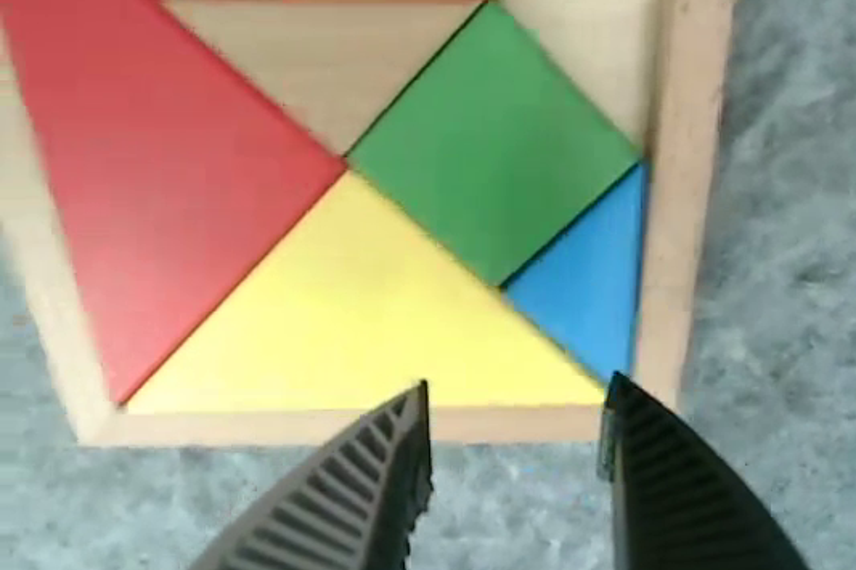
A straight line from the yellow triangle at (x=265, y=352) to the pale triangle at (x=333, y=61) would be 5.5 cm long.
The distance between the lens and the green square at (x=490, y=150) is 11.8 cm.
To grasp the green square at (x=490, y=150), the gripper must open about 3.5 cm.
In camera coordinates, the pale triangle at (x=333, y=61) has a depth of 11.0 cm.
